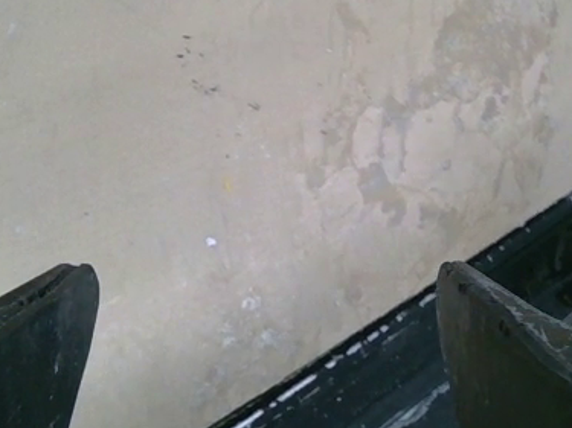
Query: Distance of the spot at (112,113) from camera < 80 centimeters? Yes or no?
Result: Yes.
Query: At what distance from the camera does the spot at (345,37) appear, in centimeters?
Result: 42.3 centimeters.
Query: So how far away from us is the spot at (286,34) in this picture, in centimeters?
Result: 40.0 centimeters.
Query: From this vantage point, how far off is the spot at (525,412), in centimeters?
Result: 9.5 centimeters.
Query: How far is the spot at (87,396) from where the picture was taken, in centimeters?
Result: 34.5 centimeters.
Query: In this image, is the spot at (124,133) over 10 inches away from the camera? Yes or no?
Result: Yes.
